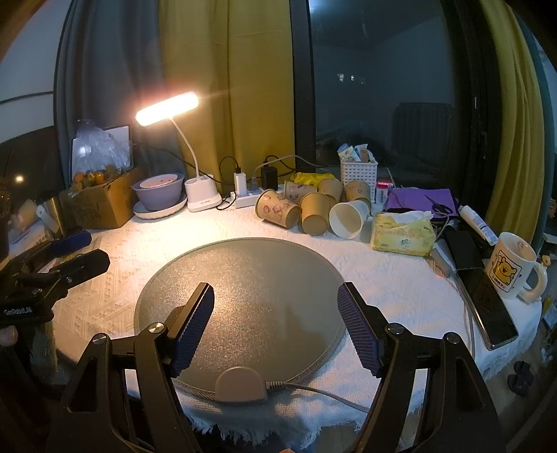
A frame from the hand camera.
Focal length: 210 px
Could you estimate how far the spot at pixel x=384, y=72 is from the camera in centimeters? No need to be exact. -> 55 centimeters
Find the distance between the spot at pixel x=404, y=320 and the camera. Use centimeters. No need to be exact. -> 23 centimeters
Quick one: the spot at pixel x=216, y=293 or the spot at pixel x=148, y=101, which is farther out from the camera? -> The spot at pixel x=148, y=101
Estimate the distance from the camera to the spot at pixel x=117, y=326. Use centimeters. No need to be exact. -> 23 centimeters
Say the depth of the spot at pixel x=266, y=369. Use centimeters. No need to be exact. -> 19 centimeters
